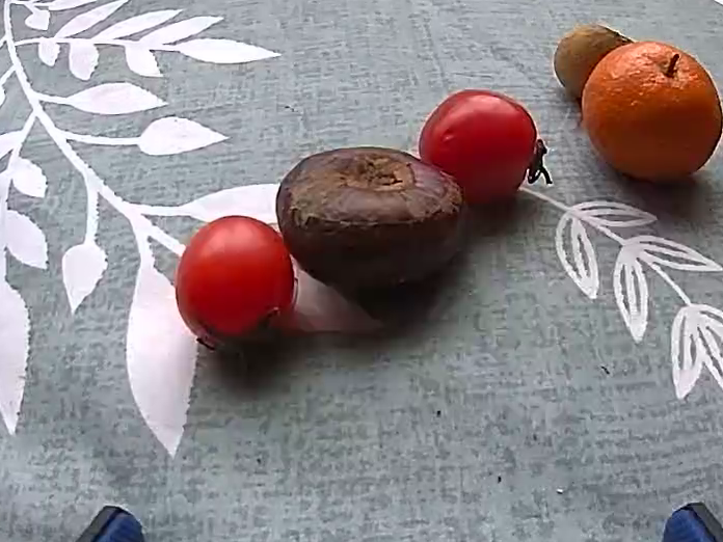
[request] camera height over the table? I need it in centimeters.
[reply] 11.1 cm
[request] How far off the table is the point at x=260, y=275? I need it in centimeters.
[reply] 1.8 cm
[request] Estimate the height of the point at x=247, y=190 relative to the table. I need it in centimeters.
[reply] 0.0 cm
